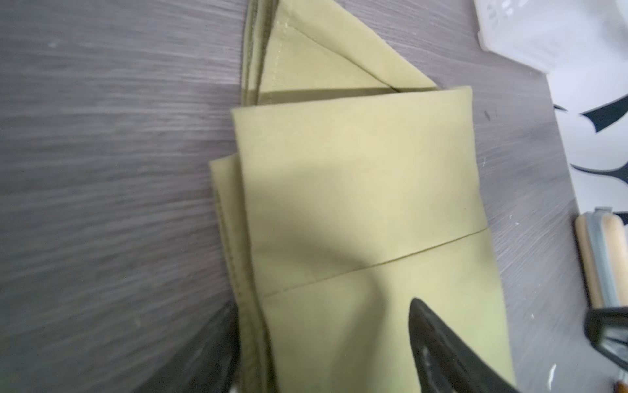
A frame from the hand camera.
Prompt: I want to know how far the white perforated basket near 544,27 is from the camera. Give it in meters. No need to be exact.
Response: Maybe 0.22 m.

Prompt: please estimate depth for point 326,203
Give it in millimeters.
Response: Estimated at 106 mm.

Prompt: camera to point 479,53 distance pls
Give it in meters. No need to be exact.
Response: 0.27 m, roughly.

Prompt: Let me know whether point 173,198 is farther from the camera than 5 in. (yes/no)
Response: No.

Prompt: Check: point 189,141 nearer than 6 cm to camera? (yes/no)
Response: No.

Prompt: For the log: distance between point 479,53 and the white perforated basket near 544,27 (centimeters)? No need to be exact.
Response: Somewhere around 6 cm.

